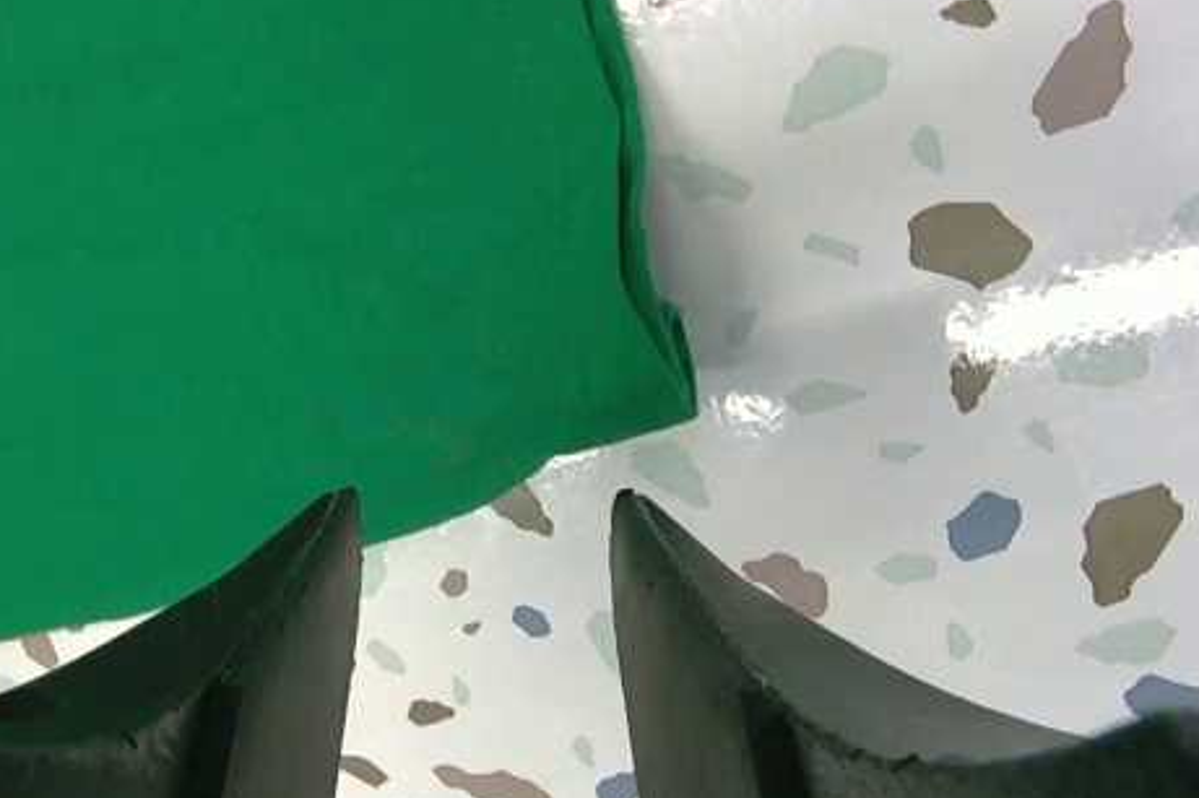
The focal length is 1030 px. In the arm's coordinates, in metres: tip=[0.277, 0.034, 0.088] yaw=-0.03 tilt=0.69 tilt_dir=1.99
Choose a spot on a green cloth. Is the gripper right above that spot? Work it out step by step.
Green cloth: at (144, 141)
Going straight down, the gripper lands at: (607, 383)
Offset right in the picture ≈ -0.112 m
Offset up in the picture ≈ 0.049 m
Picture right, in the arm's axes = (cos(yaw), sin(yaw)) = (cos(-0.03), sin(-0.03)) = (1.000, -0.030)
Picture up, in the arm's axes = (-sin(yaw), cos(yaw)) = (0.030, 1.000)
Move = offset right · picture right + offset up · picture up = -0.112 · (1.000, -0.030) + 0.049 · (0.030, 1.000) = (-0.111, 0.052) m
New position = tip + move = (0.277, 0.034) + (-0.111, 0.052) = (0.166, 0.086) m
Distance to move = √((-0.111)² + 0.052²) = 0.123 m
Lined up (within 0.02 m)? 0.123 ≥ 0.02, so no
